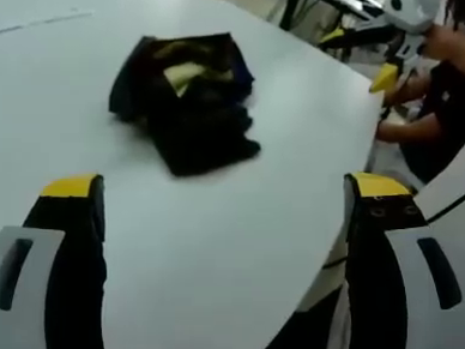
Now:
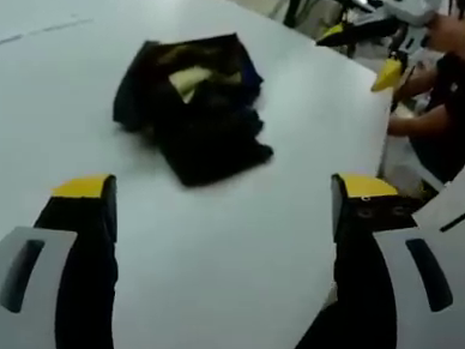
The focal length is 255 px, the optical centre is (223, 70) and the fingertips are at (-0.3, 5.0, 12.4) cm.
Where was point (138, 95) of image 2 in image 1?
[134, 88]
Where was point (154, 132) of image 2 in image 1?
[147, 123]
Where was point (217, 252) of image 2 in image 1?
[205, 242]
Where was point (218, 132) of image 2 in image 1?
[209, 126]
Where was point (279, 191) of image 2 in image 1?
[267, 186]
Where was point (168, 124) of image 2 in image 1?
[162, 116]
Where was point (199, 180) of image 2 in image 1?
[189, 171]
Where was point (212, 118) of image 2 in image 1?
[204, 112]
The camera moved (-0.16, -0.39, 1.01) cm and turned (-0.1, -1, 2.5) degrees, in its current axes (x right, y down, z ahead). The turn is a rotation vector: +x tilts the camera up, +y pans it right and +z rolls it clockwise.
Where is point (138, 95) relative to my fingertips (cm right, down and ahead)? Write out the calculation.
In image 1: (134, 88)
Lens distortion: small
With the camera's turn undone = (134, 88) rotated by (0.1, 1, -2.5) degrees = (140, 91)
Shift in y = 91 − 95 = -4 px, too small to triangulate
Depth by eye ≈ 23.5 cm
Right of the camera ≈ -8.1 cm
Down from the camera ≈ 2.4 cm
Offset = (right, down, depth) − fingertips = (-8.1, 2.4, 23.5) − (-0.3, 5.0, 12.4) = (-7.8, -2.6, 11.1) cm
Would the fingertips close on that exact spot? no
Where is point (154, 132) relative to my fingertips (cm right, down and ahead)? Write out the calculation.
In image 1: (147, 123)
Lens distortion: small
With the camera's turn undone = (147, 123) rotated by (0.1, 1, -2.5) degrees = (154, 125)
Shift in y = 125 − 132 = -7 px, too small to triangulate
Depth by eye ≈ 26.4 cm
Right of the camera ≈ -7.5 cm
Down from the camera ≈ 6.8 cm
Offset = (right, down, depth) − fingertips = (-7.5, 6.8, 26.4) − (-0.3, 5.0, 12.4) = (-7.2, 1.8, 14.0) cm
Would the fingertips close on that exact spot? no
